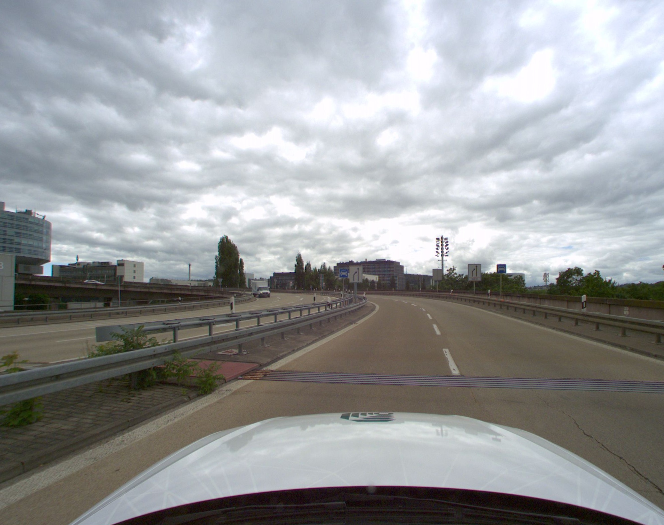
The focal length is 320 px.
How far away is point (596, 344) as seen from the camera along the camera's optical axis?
8269 millimetres

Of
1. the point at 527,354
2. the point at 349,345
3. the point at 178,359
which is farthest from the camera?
the point at 349,345

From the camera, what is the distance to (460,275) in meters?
61.0

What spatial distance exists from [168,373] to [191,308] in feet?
107

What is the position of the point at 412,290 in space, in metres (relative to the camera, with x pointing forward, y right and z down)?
(52.44, 13.51, 4.61)

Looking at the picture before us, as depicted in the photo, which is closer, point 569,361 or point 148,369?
point 148,369

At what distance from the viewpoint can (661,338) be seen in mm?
8156

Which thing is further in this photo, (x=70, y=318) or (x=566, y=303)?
(x=70, y=318)

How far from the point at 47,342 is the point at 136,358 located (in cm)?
908

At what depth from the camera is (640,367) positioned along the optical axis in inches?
227

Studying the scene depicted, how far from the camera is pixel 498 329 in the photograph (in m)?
11.9

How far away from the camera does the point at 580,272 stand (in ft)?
201

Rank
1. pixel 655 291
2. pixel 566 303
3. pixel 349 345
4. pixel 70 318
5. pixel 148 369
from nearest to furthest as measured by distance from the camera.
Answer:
pixel 148 369, pixel 349 345, pixel 566 303, pixel 70 318, pixel 655 291

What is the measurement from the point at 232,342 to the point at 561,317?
48.3ft

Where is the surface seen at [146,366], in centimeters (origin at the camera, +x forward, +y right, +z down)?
(497, -272, 153)

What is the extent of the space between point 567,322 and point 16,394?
622 inches

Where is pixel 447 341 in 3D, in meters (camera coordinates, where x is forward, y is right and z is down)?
(9.62, 3.63, 2.43)

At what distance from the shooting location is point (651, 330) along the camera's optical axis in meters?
7.52

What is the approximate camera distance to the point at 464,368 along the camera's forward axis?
6254 millimetres

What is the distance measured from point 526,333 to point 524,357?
4394mm

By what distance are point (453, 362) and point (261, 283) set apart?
59.8 meters

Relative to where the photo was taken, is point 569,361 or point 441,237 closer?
point 569,361

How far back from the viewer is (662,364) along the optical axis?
5.98 m
